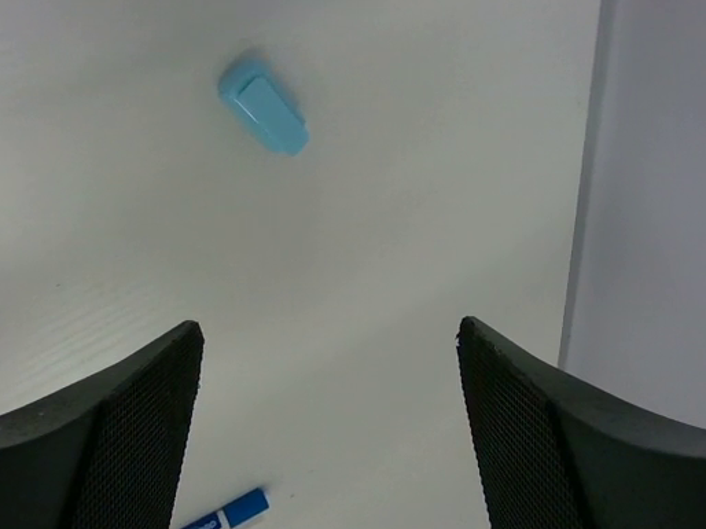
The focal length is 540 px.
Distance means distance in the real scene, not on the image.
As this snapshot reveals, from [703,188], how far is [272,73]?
0.30m

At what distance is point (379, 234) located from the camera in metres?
0.33

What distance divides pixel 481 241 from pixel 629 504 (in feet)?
1.07

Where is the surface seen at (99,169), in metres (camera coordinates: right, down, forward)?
(-0.108, -0.040, 0.224)

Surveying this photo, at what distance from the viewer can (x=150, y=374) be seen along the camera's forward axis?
0.353ft

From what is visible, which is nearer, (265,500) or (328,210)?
(328,210)

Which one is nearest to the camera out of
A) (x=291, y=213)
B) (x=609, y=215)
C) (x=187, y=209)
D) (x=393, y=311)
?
(x=187, y=209)

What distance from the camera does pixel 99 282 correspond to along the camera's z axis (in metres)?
0.25

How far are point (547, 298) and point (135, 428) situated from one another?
426 mm

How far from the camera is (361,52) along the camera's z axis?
26.2 cm

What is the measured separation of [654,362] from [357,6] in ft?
1.32

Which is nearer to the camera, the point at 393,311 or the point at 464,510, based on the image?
the point at 393,311

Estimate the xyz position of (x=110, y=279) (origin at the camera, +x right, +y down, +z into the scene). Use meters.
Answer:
(-0.115, 0.007, 0.250)

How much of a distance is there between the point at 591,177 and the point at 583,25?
131mm

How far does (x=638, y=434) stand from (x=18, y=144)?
0.734ft

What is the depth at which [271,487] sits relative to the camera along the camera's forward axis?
398 mm

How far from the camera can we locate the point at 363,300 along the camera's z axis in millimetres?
349

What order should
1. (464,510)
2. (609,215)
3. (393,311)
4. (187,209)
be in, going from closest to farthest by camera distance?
(187,209) < (393,311) < (609,215) < (464,510)

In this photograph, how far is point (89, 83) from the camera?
206 millimetres

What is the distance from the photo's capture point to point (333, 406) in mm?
388

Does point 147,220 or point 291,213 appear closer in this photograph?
point 147,220

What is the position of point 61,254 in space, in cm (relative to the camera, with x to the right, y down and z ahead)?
(-12.9, -0.4, 23.2)

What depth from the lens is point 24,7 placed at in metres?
0.18
